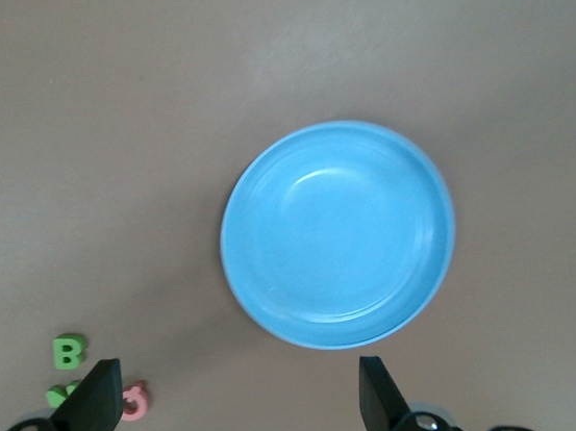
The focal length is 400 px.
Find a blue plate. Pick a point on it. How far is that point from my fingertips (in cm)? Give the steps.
Where the fingertips would meet: pixel (240, 364), depth ≈ 16.4 cm
Blue plate: pixel (337, 232), depth ≈ 36.1 cm
Forward = object depth - fingertip depth = 36.1 - 16.4 = 19.7 cm
Right of the fingertips ≈ 7.4 cm
Down from the fingertips ≈ -4.7 cm
Straight-line distance = sqrt(forward^2 + right^2 + down^2) = sqrt(19.7^2 + 7.4^2 + (-4.7)^2) = 21.6 cm
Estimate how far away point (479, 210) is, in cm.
36.7
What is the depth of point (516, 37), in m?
0.340
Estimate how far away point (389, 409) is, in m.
0.113
